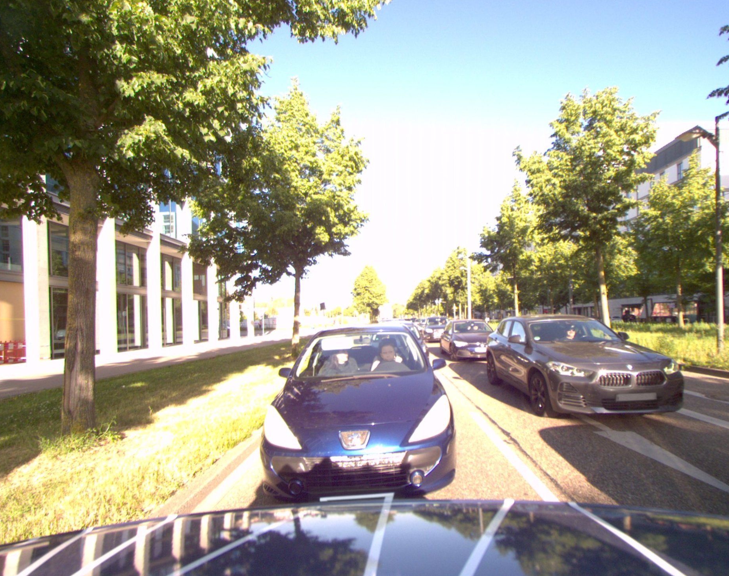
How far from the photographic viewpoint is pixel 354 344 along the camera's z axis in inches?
172

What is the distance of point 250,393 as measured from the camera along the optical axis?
26.0 ft

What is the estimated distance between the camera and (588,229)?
13.7 m

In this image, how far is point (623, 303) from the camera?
6571 cm

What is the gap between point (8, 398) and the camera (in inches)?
347

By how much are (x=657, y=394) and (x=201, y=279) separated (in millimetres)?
33523

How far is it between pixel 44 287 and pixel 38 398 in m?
9.53

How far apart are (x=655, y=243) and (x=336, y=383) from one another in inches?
1070

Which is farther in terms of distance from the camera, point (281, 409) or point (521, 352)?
point (521, 352)

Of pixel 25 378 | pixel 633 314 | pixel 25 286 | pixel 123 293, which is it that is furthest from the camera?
pixel 633 314

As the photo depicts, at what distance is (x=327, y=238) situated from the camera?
51.3 feet

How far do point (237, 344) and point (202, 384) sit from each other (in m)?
17.3

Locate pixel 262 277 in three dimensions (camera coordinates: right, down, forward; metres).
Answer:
(-4.43, -0.38, 16.21)

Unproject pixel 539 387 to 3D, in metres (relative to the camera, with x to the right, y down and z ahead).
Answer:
(2.57, 1.45, 4.98)

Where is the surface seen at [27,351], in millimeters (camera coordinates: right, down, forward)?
(-14958, 2906, 16912)

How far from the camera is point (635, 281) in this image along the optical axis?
40.4 metres

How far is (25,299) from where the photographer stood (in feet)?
56.9

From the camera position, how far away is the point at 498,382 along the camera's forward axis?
708cm

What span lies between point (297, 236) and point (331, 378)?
10.5m

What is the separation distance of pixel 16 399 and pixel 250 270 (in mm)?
7219

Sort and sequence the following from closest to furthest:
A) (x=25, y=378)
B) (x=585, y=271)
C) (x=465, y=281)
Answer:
(x=25, y=378) → (x=585, y=271) → (x=465, y=281)

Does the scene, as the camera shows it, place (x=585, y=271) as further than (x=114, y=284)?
Yes

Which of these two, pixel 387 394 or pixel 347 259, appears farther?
pixel 347 259
